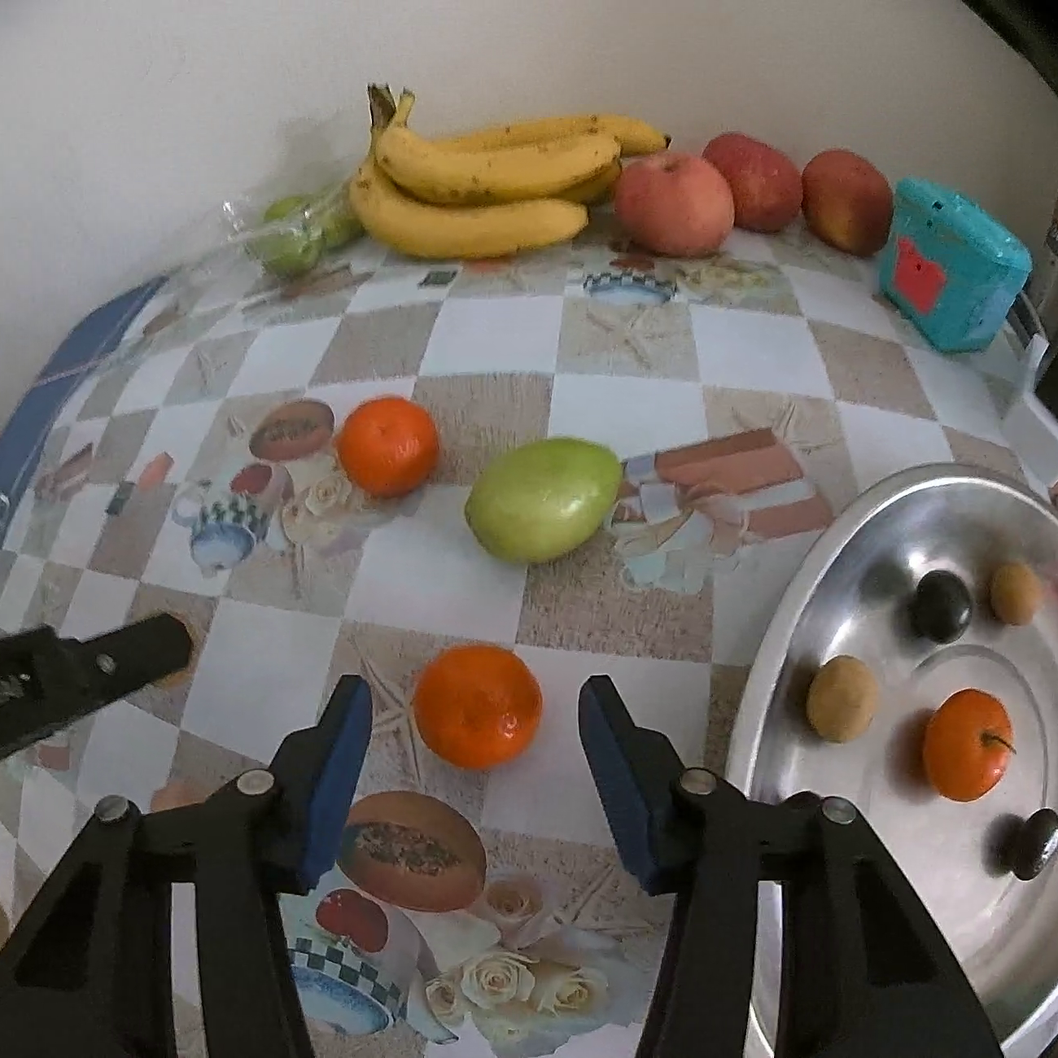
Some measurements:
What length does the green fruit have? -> roughly 2.2 inches
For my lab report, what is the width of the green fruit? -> roughly 1.5 inches
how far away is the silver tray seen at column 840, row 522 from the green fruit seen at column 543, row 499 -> roughly 3.8 inches
